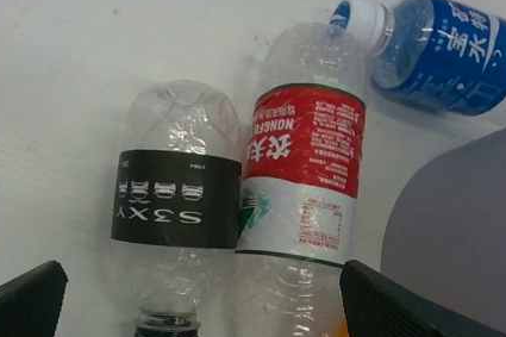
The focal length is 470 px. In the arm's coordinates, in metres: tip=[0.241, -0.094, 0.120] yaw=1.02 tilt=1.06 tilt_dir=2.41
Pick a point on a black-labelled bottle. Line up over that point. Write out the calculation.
Black-labelled bottle: pixel (176, 217)
Where the gripper would land: (152, 300)
Gap right in the image: about 0.004 m
Gap up in the image: about 0.035 m
Image right, in the arm's axes = (cos(yaw), sin(yaw)) = (cos(1.02), sin(1.02)) = (0.523, 0.852)
Image up, in the arm's axes = (-sin(yaw), cos(yaw)) = (-0.852, 0.523)
Move = gap right * image right + gap up * image up = 0.004 * (0.523, 0.852) + 0.035 * (-0.852, 0.523) = (-0.028, 0.022) m
New position = tip + move = (0.241, -0.094) + (-0.028, 0.022) = (0.213, -0.072) m
Length of the move = sqrt((-0.028)^2 + 0.022^2) = 0.036 m
Lined up already (within 0.02 m)? 0.036 >= 0.02, so no
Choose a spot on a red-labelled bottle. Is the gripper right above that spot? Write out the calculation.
Red-labelled bottle: pixel (295, 229)
Where the gripper would land: (152, 300)
Gap right in the image: about 0.061 m
Gap up in the image: about 0.033 m
Image right, in the arm's axes = (cos(yaw), sin(yaw)) = (cos(1.02), sin(1.02)) = (0.523, 0.852)
Image up, in the arm's axes = (-sin(yaw), cos(yaw)) = (-0.852, 0.523)
Move = gap right * image right + gap up * image up = 0.061 * (0.523, 0.852) + 0.033 * (-0.852, 0.523) = (0.004, 0.069) m
New position = tip + move = (0.241, -0.094) + (0.004, 0.069) = (0.245, -0.025) m
Length of the move = sqrt(0.004^2 + 0.069^2) = 0.069 m
Lined up (within 0.02 m)? 0.069 >= 0.02, so no
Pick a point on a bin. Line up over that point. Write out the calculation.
Bin: pixel (500, 229)
Where the gripper would land: (152, 300)
Gap right in the image: about 0.163 m
Gap up in the image: about 0.034 m
Image right, in the arm's axes = (cos(yaw), sin(yaw)) = (cos(1.02), sin(1.02)) = (0.523, 0.852)
Image up, in the arm's axes = (-sin(yaw), cos(yaw)) = (-0.852, 0.523)
Move = gap right * image right + gap up * image up = 0.163 * (0.523, 0.852) + 0.034 * (-0.852, 0.523) = (0.056, 0.157) m
New position = tip + move = (0.241, -0.094) + (0.056, 0.157) = (0.297, 0.063) m
Length of the move = sqrt(0.056^2 + 0.157^2) = 0.167 m
Lined up already (within 0.02 m)? 0.167 >= 0.02, so no
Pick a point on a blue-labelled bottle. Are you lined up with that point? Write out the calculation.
Blue-labelled bottle: pixel (441, 44)
Where the gripper would land: (152, 300)
Gap right in the image: about 0.154 m
Gap up in the image: about 0.144 m
Image right, in the arm's axes = (cos(yaw), sin(yaw)) = (cos(1.02), sin(1.02)) = (0.523, 0.852)
Image up, in the arm's axes = (-sin(yaw), cos(yaw)) = (-0.852, 0.523)
Move = gap right * image right + gap up * image up = 0.154 * (0.523, 0.852) + 0.144 * (-0.852, 0.523) = (-0.042, 0.207) m
New position = tip + move = (0.241, -0.094) + (-0.042, 0.207) = (0.199, 0.113) m
Length of the move = sqrt((-0.042)^2 + 0.207^2) = 0.211 m
Lined up (within 0.02 m)? 0.211 >= 0.02, so no
